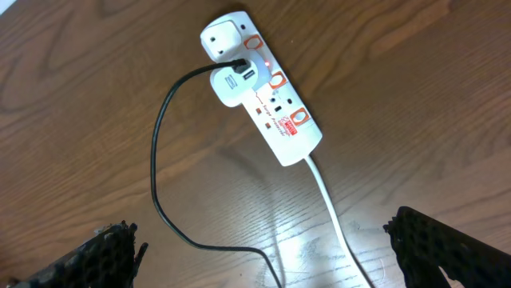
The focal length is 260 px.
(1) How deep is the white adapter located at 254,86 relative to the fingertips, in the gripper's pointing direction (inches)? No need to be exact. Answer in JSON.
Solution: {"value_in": 9}
